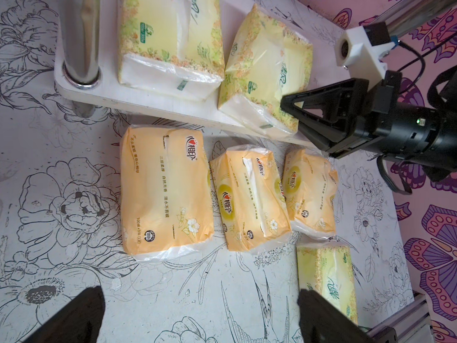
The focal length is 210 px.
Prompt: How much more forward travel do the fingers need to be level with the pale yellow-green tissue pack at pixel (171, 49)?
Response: Looks like 0.144 metres.

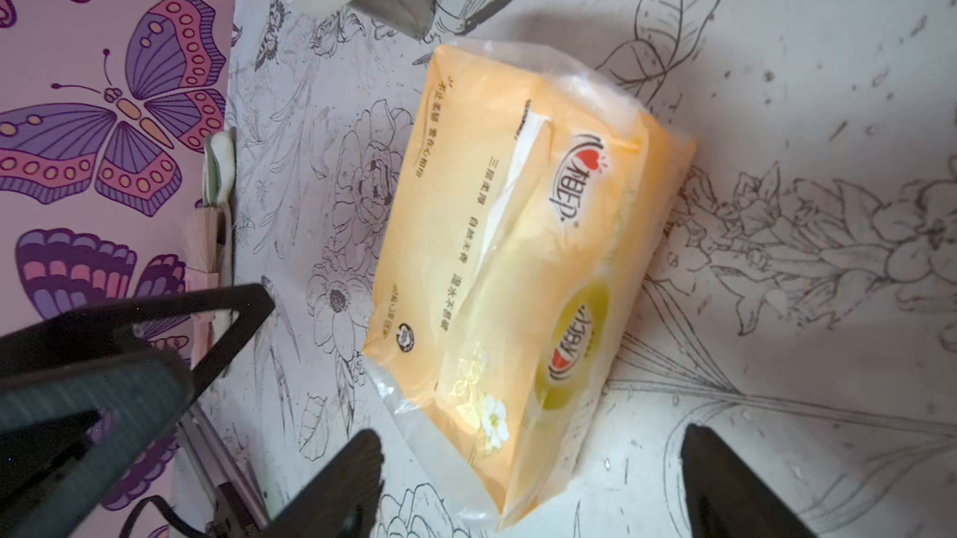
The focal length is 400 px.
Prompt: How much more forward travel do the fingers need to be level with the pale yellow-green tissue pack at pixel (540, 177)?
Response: Looks like 0.047 metres.

